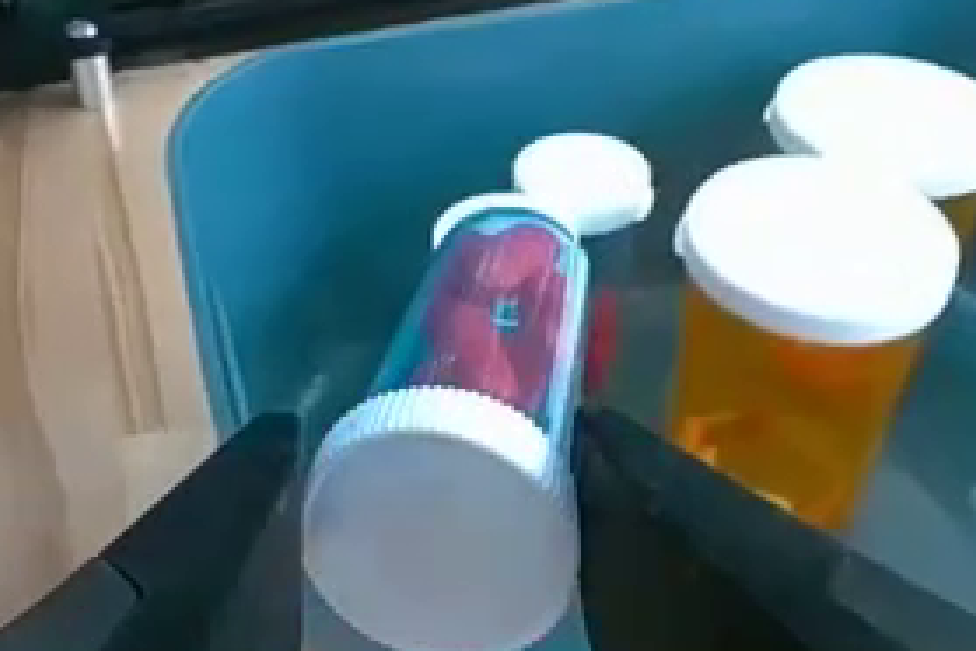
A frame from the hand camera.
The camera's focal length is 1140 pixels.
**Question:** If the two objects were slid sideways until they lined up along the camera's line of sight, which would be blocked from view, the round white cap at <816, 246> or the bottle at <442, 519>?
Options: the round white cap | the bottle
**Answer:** the round white cap

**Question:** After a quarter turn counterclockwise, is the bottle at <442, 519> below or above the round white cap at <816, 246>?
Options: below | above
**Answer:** below

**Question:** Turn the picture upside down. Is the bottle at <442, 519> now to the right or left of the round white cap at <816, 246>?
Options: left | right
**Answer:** right

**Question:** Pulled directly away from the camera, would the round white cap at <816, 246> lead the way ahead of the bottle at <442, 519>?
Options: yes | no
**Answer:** yes

